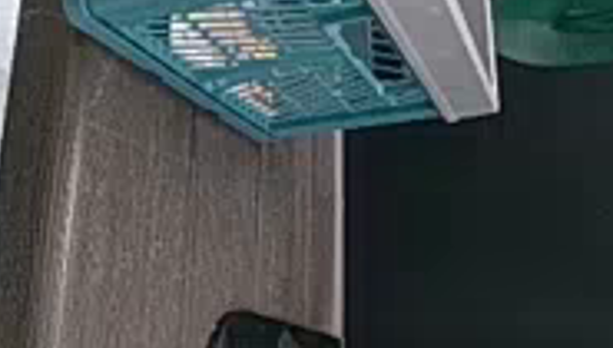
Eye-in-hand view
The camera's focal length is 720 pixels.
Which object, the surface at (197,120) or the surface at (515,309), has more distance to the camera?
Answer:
the surface at (515,309)
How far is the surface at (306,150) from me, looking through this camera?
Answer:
54.2 centimeters
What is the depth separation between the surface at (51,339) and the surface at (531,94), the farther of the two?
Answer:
26.3 centimeters
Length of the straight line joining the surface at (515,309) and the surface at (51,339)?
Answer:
33.0 centimeters
